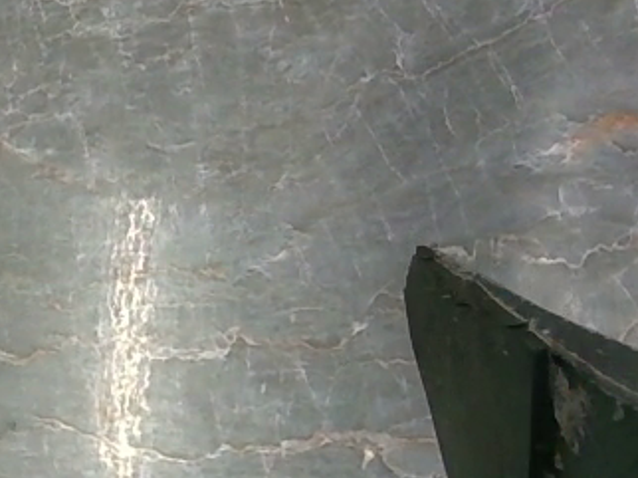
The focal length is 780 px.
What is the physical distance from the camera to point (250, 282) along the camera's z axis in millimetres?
294

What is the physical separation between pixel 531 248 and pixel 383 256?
0.050m

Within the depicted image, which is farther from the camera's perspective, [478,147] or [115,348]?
[115,348]

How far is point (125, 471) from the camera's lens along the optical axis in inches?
11.98

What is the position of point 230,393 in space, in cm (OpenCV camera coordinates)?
(-3.4, 5.8, 29.7)

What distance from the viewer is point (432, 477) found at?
289 mm

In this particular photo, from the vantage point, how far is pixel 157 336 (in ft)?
0.985

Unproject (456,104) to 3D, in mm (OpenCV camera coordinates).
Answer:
(48, -48, 282)

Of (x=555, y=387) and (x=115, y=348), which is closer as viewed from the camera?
(x=555, y=387)

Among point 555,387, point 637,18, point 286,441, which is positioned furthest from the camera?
point 286,441

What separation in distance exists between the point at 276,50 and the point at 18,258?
135 mm

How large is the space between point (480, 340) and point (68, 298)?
22.4 centimetres

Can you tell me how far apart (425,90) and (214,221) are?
9.1 centimetres

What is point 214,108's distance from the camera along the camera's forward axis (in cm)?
29.3

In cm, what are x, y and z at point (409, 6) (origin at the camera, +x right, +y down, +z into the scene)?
(3.2, -8.4, 28.2)

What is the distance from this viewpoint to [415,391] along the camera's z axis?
0.946ft

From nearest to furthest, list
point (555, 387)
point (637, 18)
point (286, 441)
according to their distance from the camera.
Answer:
point (555, 387) → point (637, 18) → point (286, 441)

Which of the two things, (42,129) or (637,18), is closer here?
(637,18)

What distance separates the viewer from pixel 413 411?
289 mm

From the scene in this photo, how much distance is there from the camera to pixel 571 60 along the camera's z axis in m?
0.277

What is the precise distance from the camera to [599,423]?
0.088m

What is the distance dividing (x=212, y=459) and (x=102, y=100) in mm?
146

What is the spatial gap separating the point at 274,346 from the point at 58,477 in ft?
0.346
